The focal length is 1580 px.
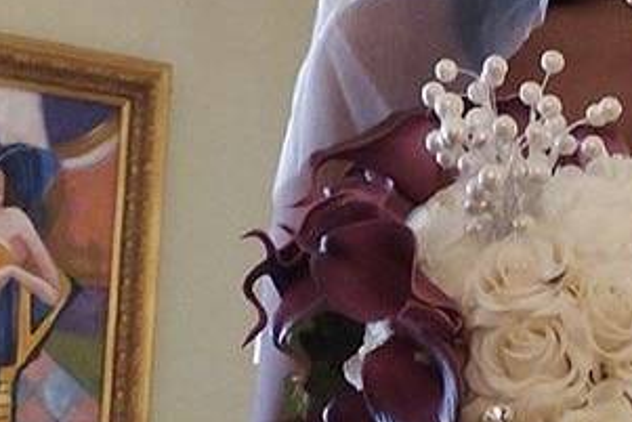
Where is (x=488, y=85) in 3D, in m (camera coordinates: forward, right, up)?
(0.64, 0.07, 0.05)

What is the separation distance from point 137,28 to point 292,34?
232 mm

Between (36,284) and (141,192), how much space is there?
194mm

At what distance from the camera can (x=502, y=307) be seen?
1.81 feet

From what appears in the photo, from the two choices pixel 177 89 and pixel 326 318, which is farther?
pixel 177 89

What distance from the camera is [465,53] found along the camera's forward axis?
913mm

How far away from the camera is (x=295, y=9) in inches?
94.0

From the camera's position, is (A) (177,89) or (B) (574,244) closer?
(B) (574,244)

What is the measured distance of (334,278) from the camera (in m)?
0.56

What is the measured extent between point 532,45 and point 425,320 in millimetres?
393

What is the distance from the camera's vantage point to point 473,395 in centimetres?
55

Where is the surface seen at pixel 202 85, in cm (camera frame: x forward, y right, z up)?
(230, -16, 18)

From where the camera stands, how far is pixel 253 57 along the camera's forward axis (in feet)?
7.68

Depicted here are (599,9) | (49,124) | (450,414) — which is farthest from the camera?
(49,124)

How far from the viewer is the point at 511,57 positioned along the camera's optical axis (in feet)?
2.93

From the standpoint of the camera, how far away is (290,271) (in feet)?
1.94

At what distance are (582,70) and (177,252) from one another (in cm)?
139

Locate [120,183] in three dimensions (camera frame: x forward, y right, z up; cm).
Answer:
(221, -27, 4)

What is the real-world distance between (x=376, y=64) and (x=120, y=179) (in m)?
1.32

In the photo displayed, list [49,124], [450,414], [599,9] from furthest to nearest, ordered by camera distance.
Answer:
1. [49,124]
2. [599,9]
3. [450,414]

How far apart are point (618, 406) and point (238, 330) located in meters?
1.70

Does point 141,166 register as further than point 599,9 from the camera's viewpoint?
Yes

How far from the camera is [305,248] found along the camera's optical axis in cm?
58
